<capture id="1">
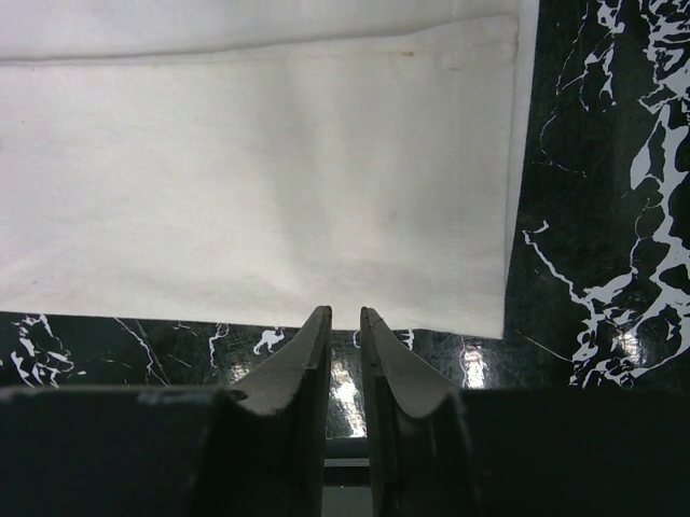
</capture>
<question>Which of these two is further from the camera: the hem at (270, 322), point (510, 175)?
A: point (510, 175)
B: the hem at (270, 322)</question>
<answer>B</answer>
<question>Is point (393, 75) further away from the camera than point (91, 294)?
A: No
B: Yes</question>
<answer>A</answer>
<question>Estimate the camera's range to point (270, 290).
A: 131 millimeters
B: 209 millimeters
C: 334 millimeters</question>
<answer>B</answer>
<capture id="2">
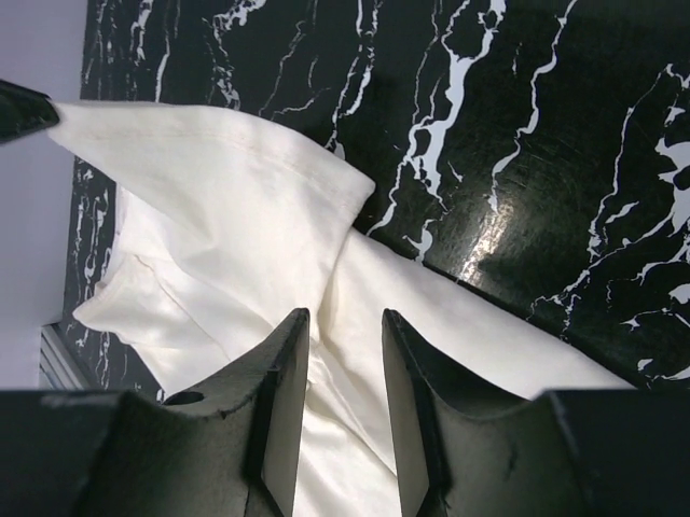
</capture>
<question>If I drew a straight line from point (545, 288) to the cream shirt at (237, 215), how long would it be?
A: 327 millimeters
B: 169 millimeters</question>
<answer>B</answer>
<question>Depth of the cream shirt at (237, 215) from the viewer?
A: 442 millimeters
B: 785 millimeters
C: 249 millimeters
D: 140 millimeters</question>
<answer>C</answer>
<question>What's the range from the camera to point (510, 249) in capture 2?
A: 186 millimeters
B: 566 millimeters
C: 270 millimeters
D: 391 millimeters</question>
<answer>A</answer>
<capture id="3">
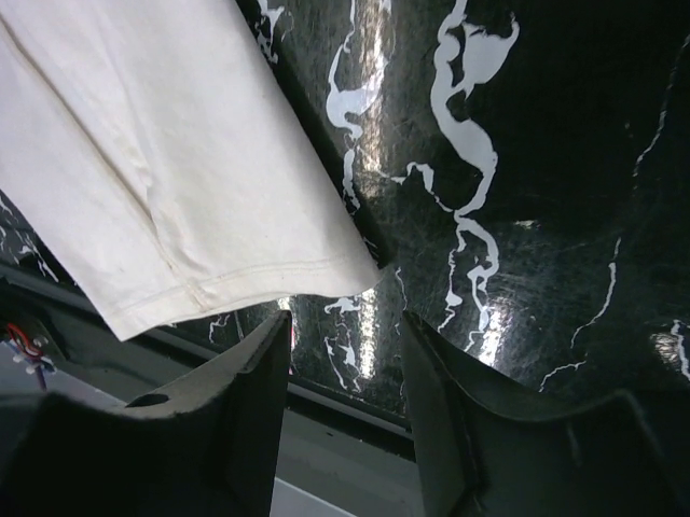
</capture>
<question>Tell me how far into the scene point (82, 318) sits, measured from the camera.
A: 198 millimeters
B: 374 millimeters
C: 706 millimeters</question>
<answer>B</answer>
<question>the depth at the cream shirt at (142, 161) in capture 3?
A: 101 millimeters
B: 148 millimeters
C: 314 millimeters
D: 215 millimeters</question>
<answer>D</answer>
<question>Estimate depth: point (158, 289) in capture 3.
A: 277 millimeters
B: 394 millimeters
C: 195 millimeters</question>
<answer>A</answer>
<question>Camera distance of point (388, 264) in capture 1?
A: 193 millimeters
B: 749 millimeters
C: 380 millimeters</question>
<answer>A</answer>
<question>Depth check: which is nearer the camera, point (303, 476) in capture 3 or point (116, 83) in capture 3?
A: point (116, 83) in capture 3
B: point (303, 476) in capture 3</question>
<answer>A</answer>
